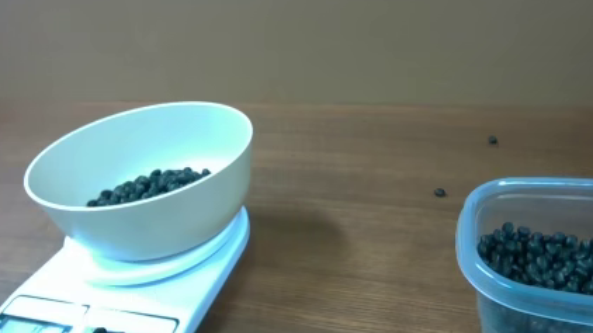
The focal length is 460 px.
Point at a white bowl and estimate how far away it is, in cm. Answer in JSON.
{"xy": [179, 134], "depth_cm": 41.9}
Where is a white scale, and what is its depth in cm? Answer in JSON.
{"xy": [145, 299], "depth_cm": 32.3}
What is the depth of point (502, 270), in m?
0.310
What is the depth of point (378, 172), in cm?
48.1
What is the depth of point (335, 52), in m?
0.599
